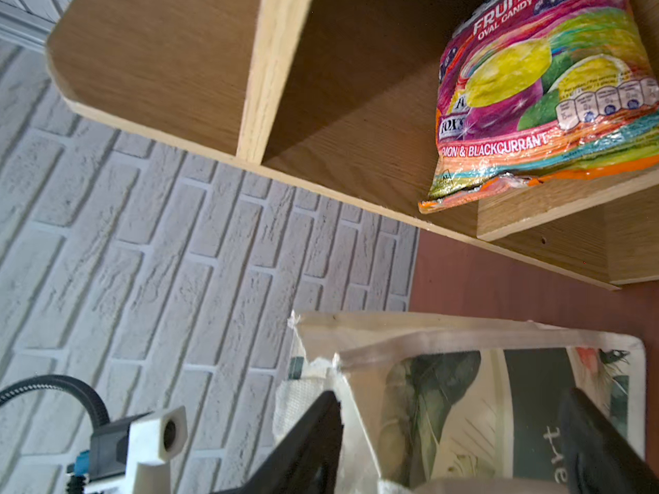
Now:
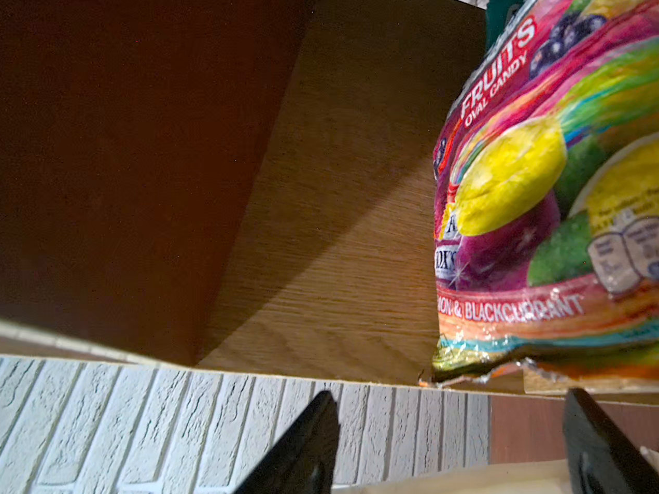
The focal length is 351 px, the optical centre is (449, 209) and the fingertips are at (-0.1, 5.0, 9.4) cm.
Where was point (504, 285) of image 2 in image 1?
[500, 132]
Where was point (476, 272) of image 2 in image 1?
[481, 127]
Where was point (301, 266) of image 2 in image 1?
[335, 116]
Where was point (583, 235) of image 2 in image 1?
[554, 101]
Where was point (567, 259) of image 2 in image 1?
[543, 114]
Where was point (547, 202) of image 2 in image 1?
[536, 85]
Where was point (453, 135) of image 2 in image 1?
[466, 45]
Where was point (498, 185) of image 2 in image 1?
[503, 76]
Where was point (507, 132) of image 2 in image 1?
[513, 45]
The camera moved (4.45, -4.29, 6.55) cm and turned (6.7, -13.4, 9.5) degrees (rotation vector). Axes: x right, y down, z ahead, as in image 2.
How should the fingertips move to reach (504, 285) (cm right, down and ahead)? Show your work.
In image 1: (500, 132)
Lens distortion: small, but non-square pixels can throw off triangulation
Depth ≈ 10.0 cm
Right of the camera ≈ 1.6 cm
Down from the camera ≈ 2.0 cm
Offset = (right, down, depth) - fingertips = (1.6, 2.0, 10.0) - (-0.1, 5.0, 9.4) = (1.7, -3.0, 0.6) cm
Between the fingers? no
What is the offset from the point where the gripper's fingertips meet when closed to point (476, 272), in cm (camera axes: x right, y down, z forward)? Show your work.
In image 1: (481, 127)
Lens distortion: small, but non-square pixels can throw off triangulation
Depth ≈ 11.0 cm
Right of the camera = (x - centre x) * depth / focal length = (476 - 449) * 11.0 / 351 = 0.8 cm
Down from the camera = (y - centre y) * depth / focal length = (272 - 209) * 11.0 / 351 = 2.0 cm
Offset = (right, down, depth) - fingertips = (0.8, 2.0, 11.0) - (-0.1, 5.0, 9.4) = (0.9, -3.0, 1.6) cm
Between the fingers? no
